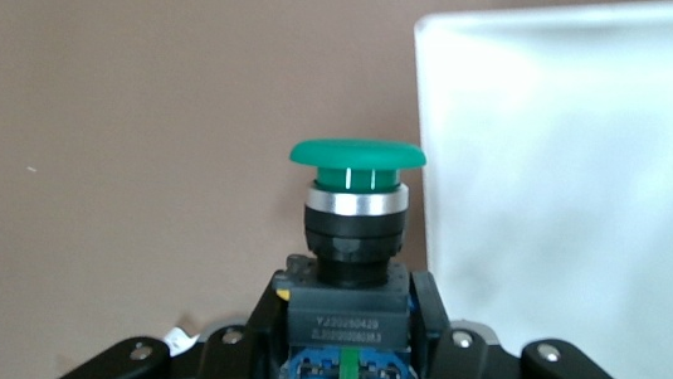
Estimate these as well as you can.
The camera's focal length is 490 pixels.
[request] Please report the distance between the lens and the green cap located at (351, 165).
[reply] approx. 13.3 centimeters
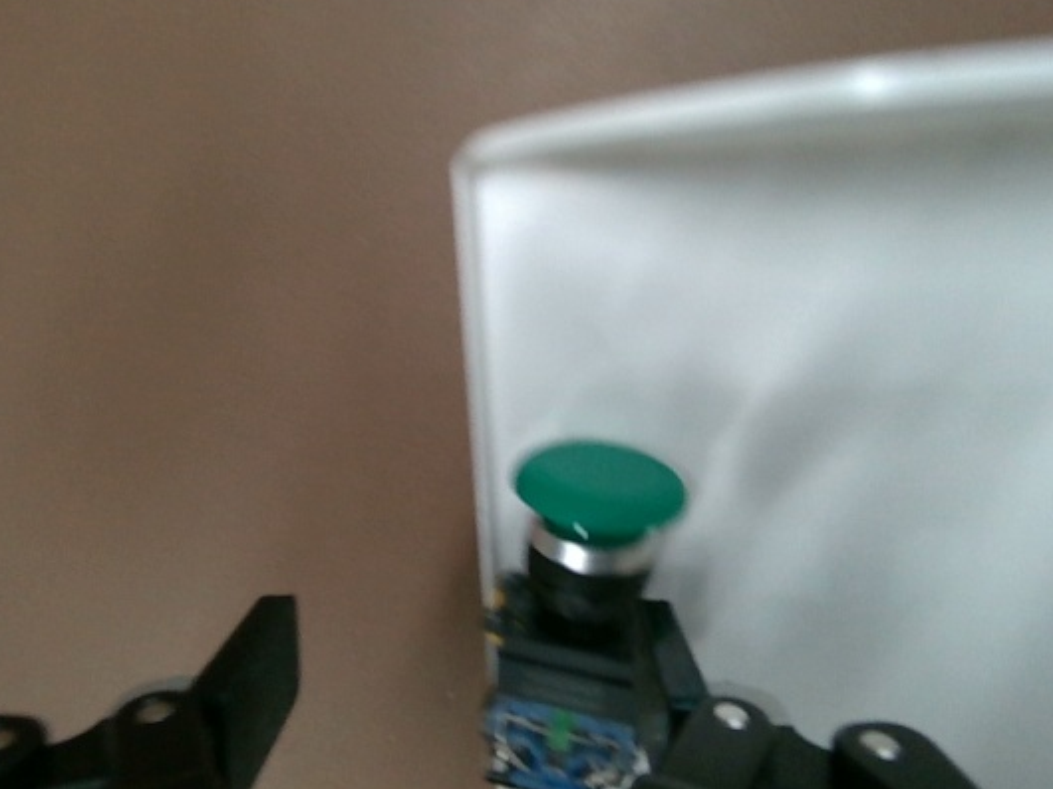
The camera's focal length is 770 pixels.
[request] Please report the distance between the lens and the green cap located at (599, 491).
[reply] approx. 17.0 centimeters
